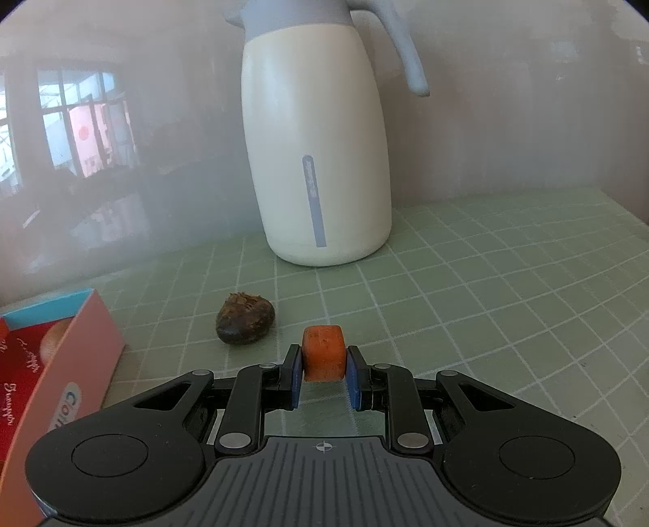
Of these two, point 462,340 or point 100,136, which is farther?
point 100,136

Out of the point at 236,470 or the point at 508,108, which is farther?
the point at 508,108

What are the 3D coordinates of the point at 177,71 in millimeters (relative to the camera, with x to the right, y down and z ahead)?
(-174, -247, 264)

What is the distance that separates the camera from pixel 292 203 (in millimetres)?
243

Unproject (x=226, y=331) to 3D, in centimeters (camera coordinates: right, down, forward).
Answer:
(-6.6, 3.4, 19.7)

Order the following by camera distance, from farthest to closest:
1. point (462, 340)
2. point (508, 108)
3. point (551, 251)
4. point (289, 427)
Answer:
1. point (508, 108)
2. point (551, 251)
3. point (462, 340)
4. point (289, 427)

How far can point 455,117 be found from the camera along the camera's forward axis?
0.33 m

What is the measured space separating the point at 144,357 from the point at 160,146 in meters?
0.26

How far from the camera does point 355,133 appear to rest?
22.1 cm

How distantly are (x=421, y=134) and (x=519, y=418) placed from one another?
36.2 centimetres

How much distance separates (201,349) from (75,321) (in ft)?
0.32

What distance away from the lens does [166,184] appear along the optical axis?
33.4cm

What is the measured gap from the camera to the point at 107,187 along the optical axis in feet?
1.05

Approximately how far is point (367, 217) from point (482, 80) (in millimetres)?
283

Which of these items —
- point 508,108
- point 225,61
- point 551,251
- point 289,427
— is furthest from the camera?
point 508,108

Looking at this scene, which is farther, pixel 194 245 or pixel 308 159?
pixel 194 245

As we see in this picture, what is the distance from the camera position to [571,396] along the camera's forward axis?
12.3 centimetres

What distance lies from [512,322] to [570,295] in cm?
7.3

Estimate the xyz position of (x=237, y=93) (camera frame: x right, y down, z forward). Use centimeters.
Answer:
(-10.0, -21.6, 29.2)

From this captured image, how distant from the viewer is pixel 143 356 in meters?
0.20

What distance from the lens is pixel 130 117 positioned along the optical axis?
0.28m

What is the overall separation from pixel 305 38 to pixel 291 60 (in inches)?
0.87

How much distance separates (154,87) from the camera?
268 mm
